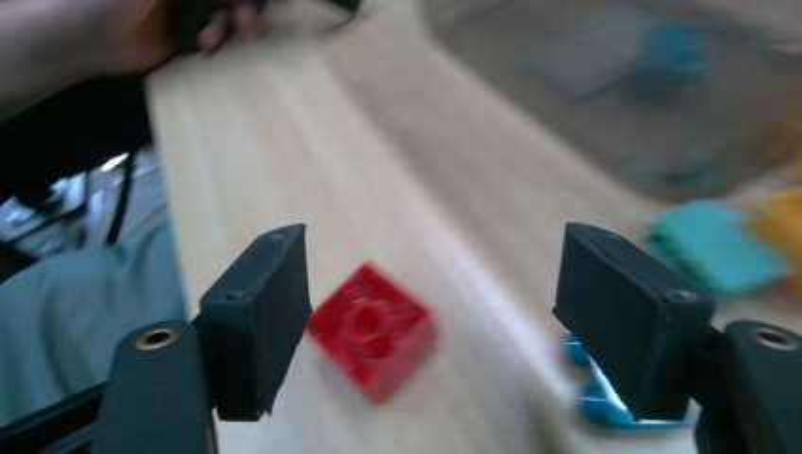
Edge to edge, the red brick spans 1.4 in.
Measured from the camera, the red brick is 5.3 in away.
